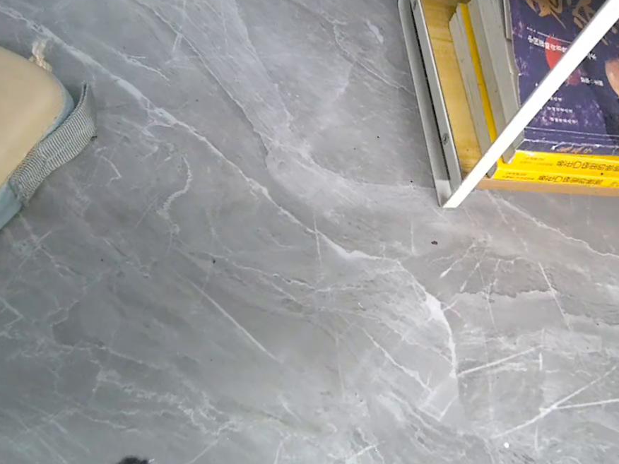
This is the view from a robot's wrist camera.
Distance from the surface at <223, 342> to the surface at <33, 287> in centimetres? Leave out the unit. Answer: 9.8
What's the distance to the surface at <223, 342> from the camera position in centimetres? Leave out the unit. Answer: 27.6
closer one? the surface at <176, 308> / the surface at <432, 205> Answer: surface at <176, 308>
What's the range from the camera to the surface at <33, 287> in centimetres? Leave out the unit. Answer: 27.1
Camera-to-surface at <158, 371> range in centimetres? Leave out the unit. Answer: 26.4
What is the distance between the camera and the surface at <313, 311> in centimetres? Leave out the unit. Answer: 29.2
How far into the scene is the surface at <164, 388>, counting from the camera in centimetres? Leave out the unit. Answer: 26.1
How far from the surface at <164, 388> is the surface at <313, 311> in centimetres? Leave out the unit. Answer: 8.7
